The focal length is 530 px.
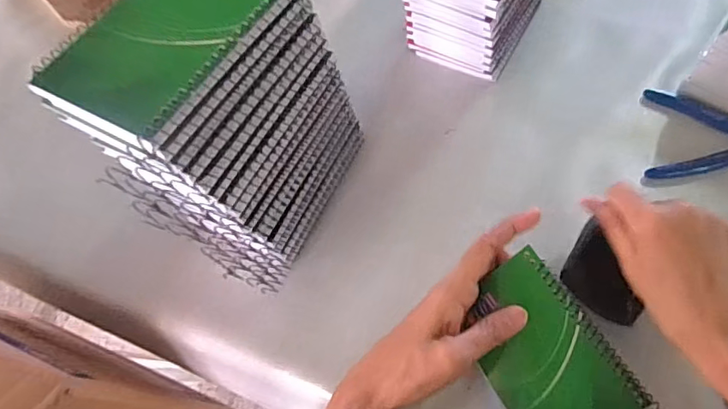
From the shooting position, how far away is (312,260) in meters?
0.43

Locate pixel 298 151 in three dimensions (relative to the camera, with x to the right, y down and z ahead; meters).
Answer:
(-0.043, -0.037, 0.387)

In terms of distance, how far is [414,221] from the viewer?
0.43 metres

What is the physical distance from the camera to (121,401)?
1.424ft

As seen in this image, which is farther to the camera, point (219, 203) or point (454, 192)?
point (454, 192)

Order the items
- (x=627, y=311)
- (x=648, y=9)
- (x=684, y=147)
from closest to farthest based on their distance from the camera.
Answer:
(x=627, y=311) → (x=684, y=147) → (x=648, y=9)

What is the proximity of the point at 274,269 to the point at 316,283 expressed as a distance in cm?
3.4

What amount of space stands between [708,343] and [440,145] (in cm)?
25.9

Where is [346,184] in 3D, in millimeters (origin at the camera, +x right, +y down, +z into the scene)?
(-11, -17, 456)

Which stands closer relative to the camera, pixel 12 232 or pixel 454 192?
pixel 454 192

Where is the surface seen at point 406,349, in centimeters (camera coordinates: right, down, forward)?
(2.9, 9.0, 32.9)

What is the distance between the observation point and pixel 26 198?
1.690ft

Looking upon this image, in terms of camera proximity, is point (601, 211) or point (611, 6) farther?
point (611, 6)

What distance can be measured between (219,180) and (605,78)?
34.4 cm

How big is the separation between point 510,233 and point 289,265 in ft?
0.57

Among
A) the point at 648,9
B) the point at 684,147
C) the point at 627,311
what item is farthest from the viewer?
the point at 648,9

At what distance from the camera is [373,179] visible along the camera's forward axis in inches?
17.94

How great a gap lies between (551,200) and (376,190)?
0.15 metres

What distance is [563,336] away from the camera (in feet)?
1.11

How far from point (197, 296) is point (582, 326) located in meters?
0.28

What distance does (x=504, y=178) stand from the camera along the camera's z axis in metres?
0.43

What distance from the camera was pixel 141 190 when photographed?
0.964 ft

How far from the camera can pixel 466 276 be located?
33.9cm
